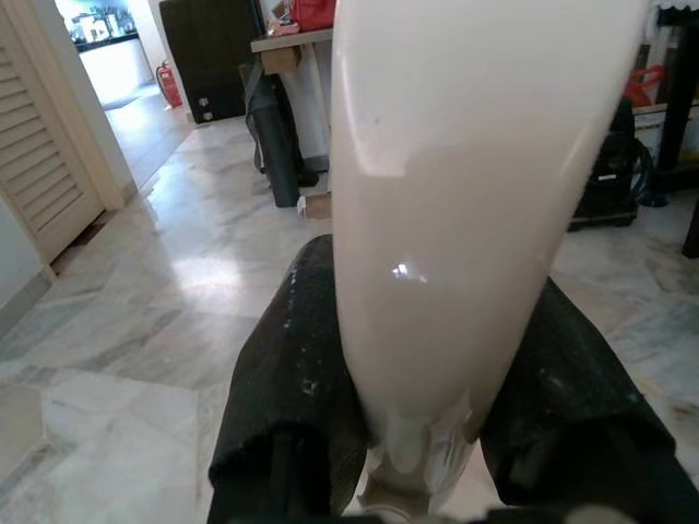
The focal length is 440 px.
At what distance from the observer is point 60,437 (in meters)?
1.068

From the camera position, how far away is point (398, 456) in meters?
0.068

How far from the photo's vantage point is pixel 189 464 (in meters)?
0.953

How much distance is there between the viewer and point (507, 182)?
0.198 feet

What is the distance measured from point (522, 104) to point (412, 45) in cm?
1.6

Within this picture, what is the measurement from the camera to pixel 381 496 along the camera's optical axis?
0.075 metres

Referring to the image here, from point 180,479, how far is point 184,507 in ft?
0.203

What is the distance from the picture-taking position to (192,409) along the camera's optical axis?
3.516 ft

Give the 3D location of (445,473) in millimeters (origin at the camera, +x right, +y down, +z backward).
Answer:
(16, 36, -72)

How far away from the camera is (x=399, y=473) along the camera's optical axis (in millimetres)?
71

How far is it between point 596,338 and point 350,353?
4.0cm

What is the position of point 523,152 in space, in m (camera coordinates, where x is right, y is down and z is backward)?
(0.023, -0.014, -0.059)

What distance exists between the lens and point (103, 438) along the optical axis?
41.10 inches

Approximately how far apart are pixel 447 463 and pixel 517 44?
0.061 m

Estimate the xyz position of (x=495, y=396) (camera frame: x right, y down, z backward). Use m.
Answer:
(0.021, 0.020, -0.062)

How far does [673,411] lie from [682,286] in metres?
0.439

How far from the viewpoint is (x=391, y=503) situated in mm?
75

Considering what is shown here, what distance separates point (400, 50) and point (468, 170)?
1.9 centimetres
